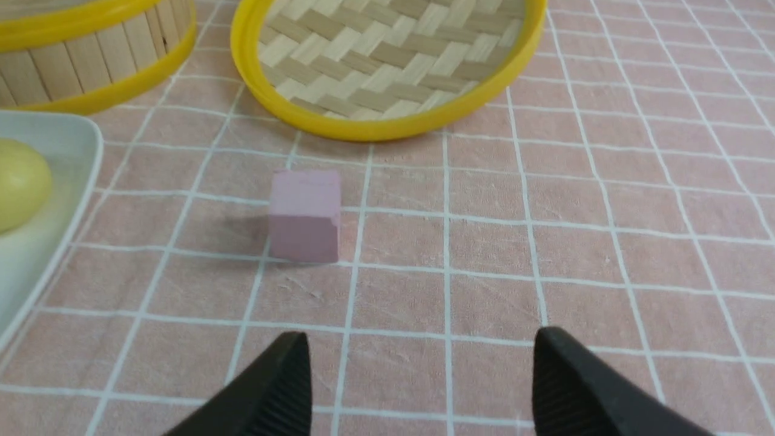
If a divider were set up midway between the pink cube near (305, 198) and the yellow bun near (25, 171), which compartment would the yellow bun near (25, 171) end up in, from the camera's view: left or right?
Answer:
left
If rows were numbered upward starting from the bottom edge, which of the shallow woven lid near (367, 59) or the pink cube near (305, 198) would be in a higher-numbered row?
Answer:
the shallow woven lid
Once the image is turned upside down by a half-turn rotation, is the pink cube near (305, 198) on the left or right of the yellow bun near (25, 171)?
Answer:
left
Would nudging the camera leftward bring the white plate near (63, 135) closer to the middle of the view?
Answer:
yes
